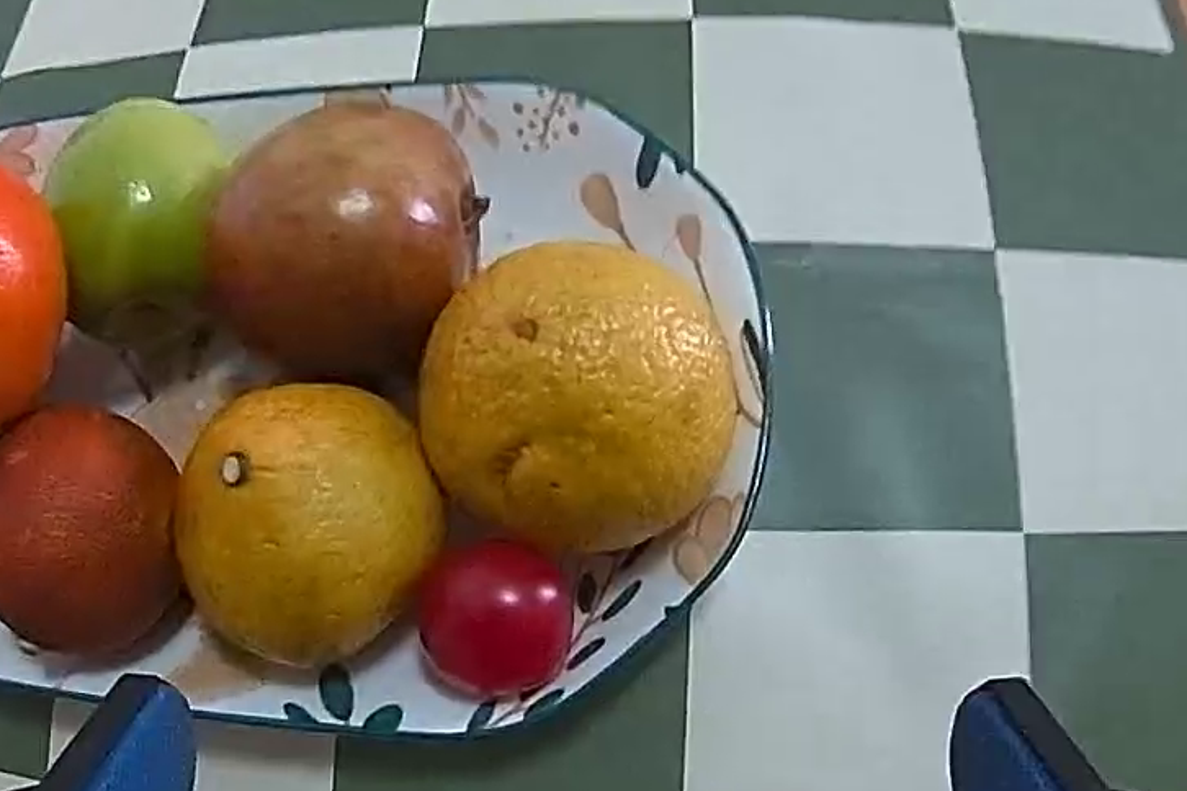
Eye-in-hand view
Q1. What's the small red fruit located at (496, 615)'s width? Tell me briefly.
A1. Roughly 3.2 centimetres.

Q2. What's the actual width across the large yellow citrus located at (579, 394)? Tell me briefly.
A2. Approximately 5.9 centimetres.

Q3. Find the distance between the plate located at (659, 182) and the camera. Answer in a sentence.
A3. I'd say 23.1 centimetres.

Q4. If you stretched a string from the brown-red fruit located at (345, 239) straight to the small red fruit located at (496, 615), how long would it be? Answer in a sentence.
A4. It comes to 7.8 centimetres.

